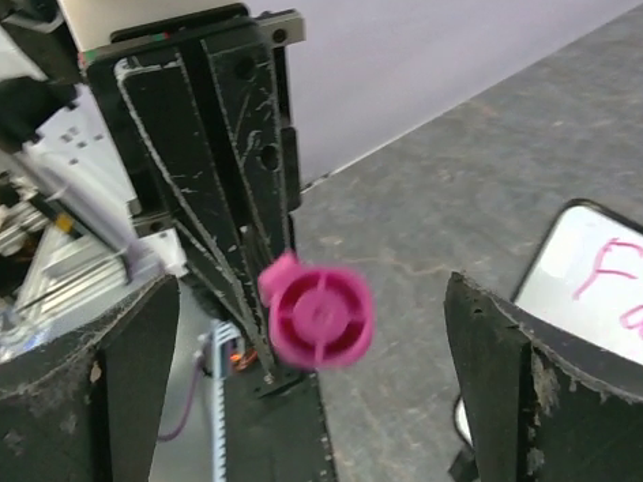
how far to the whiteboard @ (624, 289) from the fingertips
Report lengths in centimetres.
26.3 cm
